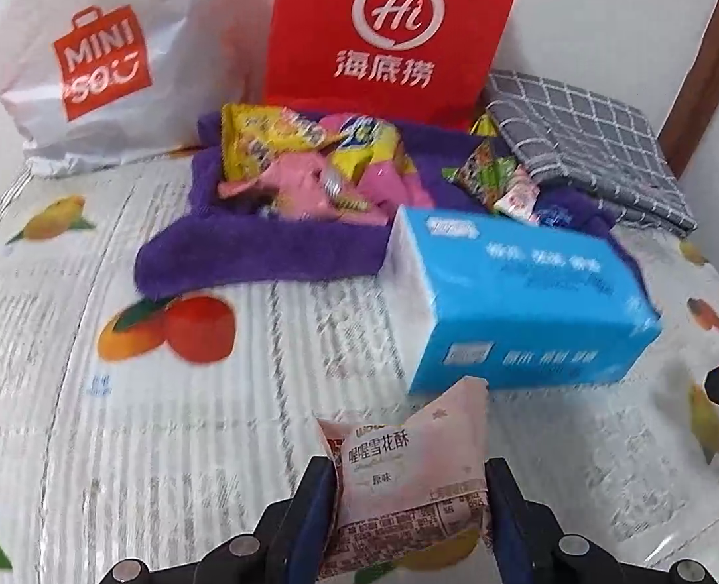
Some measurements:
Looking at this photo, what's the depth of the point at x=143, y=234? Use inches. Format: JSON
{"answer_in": 10.4}
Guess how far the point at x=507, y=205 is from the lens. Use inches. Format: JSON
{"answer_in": 11.7}
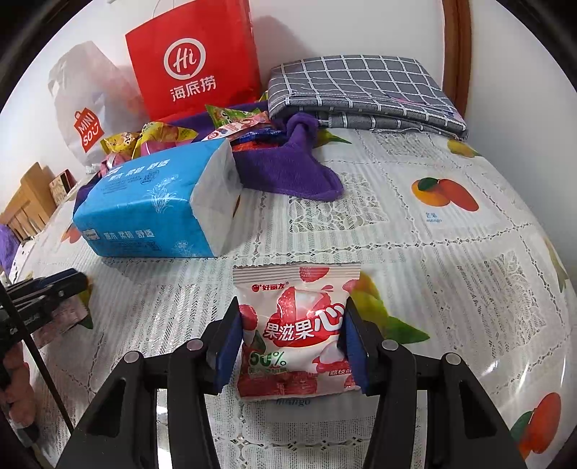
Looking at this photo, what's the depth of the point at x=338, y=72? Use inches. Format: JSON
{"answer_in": 13.0}
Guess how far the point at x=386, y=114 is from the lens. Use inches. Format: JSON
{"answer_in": 10.2}
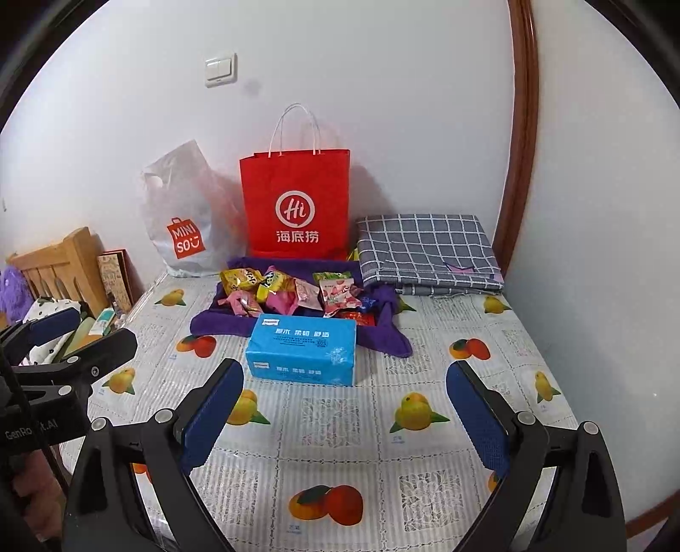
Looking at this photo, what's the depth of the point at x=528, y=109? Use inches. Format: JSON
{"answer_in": 17.4}
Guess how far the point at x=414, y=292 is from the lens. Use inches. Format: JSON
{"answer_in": 21.1}
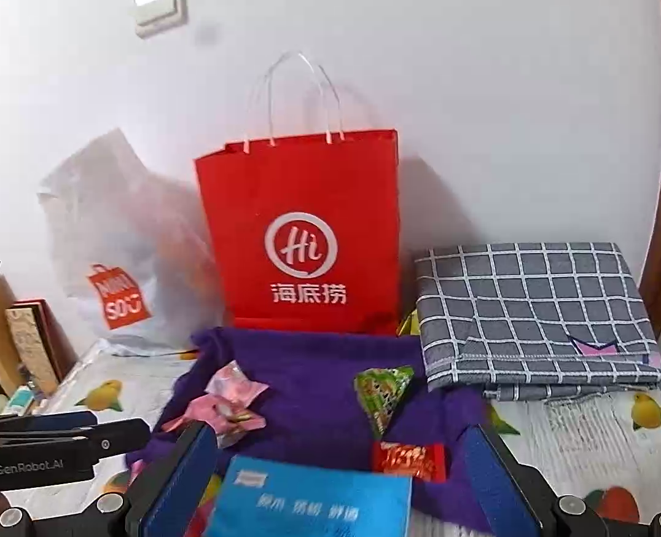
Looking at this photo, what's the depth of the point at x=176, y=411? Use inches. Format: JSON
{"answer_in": 15.1}
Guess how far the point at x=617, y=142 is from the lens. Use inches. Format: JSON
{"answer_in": 17.1}
